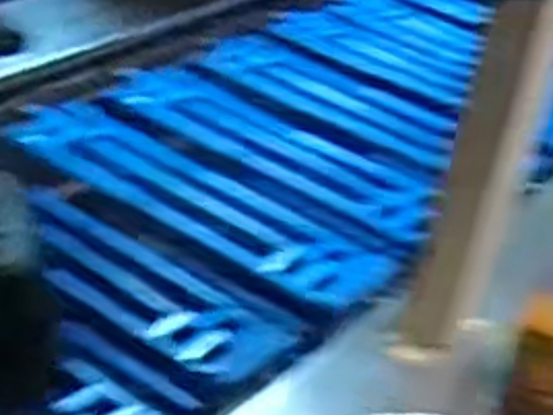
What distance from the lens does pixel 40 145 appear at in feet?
3.435

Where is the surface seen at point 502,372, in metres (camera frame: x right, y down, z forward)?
(0.152, 0.112, 0.805)

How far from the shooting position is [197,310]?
0.863m

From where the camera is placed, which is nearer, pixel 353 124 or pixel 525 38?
pixel 525 38

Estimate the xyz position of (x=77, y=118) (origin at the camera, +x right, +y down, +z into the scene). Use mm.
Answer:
(-192, -86, 1101)

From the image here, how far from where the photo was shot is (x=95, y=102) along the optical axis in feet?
3.717

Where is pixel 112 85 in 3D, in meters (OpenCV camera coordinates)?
(-0.167, -0.125, 1.168)

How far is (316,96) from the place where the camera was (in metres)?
1.214

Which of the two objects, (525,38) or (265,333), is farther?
(265,333)

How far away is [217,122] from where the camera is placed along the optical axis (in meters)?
1.151

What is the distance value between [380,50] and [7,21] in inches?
17.06

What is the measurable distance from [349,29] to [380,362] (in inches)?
25.16

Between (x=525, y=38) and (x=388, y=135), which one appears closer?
(x=525, y=38)

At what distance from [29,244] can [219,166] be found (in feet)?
1.186

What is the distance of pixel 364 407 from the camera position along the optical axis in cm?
76.2

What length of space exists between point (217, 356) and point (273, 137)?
0.383 meters

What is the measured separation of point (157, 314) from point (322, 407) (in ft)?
0.500

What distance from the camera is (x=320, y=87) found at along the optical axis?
4.044 ft

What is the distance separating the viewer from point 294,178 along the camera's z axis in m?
1.097

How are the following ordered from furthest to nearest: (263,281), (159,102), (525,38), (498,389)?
1. (159,102)
2. (263,281)
3. (498,389)
4. (525,38)

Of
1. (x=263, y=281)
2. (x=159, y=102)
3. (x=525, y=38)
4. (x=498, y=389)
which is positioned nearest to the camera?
(x=525, y=38)

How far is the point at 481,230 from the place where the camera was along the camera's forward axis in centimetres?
77.1

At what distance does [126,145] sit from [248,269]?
23.1cm
